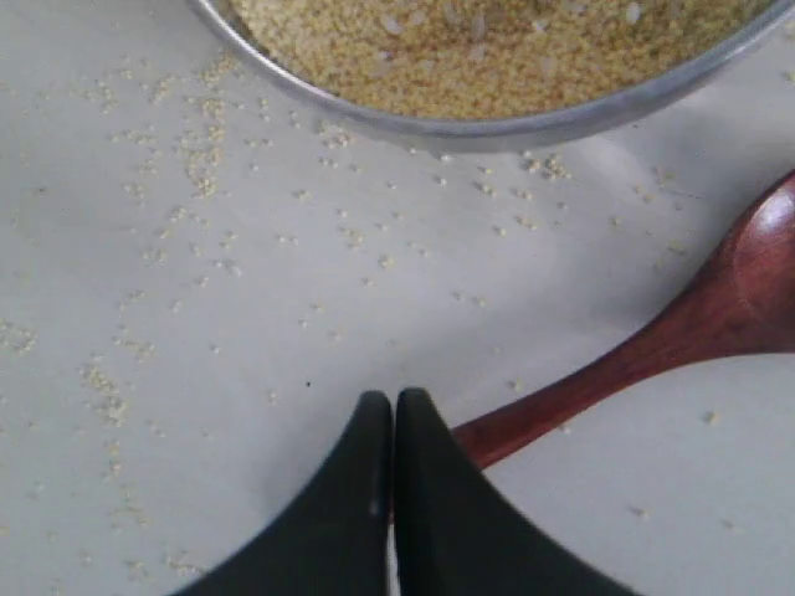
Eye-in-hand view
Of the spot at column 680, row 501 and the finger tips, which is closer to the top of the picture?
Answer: the finger tips
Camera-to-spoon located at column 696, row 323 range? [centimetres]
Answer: 14.7 cm
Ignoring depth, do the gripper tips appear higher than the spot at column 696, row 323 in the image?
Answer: no
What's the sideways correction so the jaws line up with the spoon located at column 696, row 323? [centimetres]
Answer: 7.3 cm to the right
